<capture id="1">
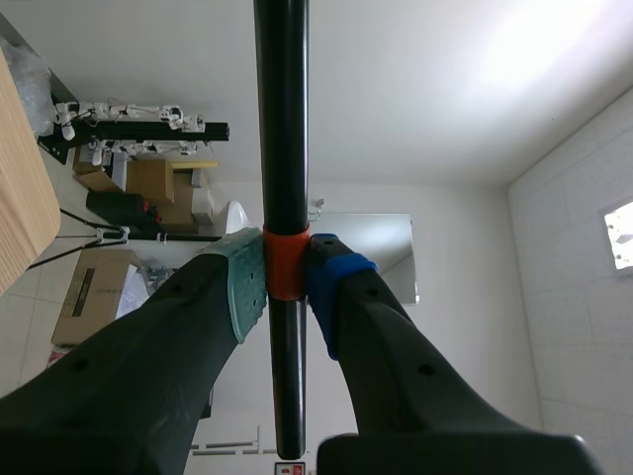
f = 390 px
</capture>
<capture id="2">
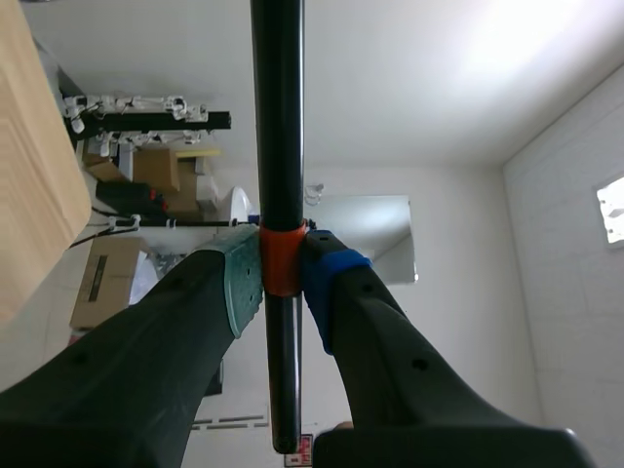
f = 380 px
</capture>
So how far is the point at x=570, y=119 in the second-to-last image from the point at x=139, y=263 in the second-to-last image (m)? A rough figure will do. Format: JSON {"estimate_m": 2.5}
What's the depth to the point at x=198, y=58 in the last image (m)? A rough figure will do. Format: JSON {"estimate_m": 1.6}
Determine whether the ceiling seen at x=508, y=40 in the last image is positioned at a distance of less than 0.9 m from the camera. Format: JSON {"estimate": false}
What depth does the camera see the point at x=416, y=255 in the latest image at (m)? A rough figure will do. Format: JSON {"estimate_m": 2.7}
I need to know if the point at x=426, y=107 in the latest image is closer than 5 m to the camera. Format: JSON {"estimate": true}
